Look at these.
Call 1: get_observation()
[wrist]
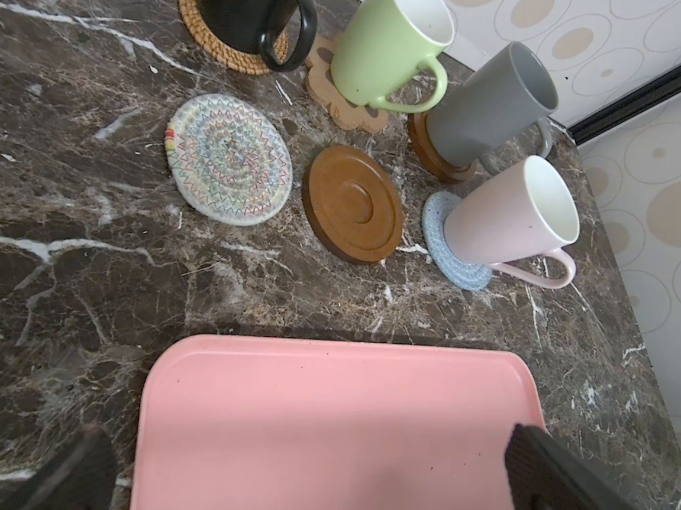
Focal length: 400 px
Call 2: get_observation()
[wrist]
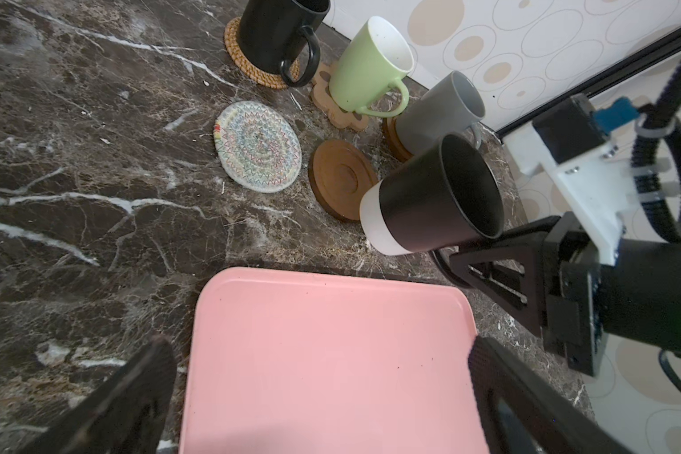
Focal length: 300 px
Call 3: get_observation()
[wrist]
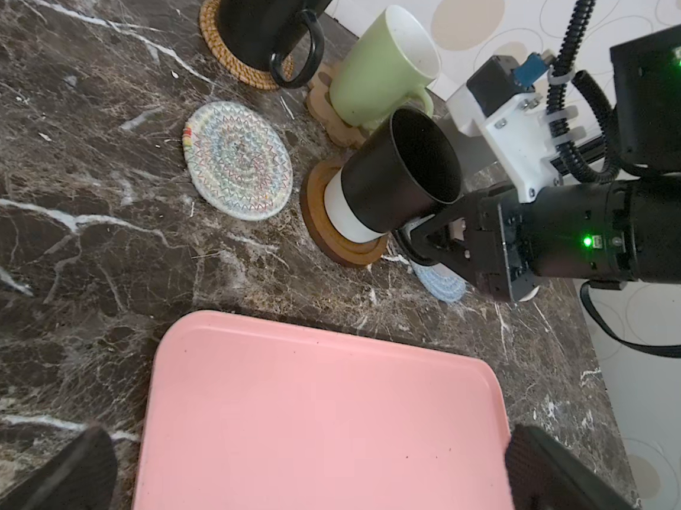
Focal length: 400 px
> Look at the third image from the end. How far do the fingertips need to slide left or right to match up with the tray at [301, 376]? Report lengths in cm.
left 0.5 cm
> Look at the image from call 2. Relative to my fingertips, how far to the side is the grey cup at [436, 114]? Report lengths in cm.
right 17.5 cm
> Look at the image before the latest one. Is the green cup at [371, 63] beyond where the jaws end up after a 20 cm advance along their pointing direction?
yes
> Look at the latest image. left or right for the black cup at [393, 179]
right
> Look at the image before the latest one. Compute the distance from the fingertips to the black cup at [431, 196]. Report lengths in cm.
16.3 cm
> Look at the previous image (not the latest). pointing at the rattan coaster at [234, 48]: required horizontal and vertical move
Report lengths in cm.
left 10.5 cm, up 6.6 cm
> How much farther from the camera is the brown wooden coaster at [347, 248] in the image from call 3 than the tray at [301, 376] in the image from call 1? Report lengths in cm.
9.6 cm
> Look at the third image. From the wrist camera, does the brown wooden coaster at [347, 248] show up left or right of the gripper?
right
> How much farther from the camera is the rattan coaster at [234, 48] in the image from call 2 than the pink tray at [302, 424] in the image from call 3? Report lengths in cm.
8.0 cm
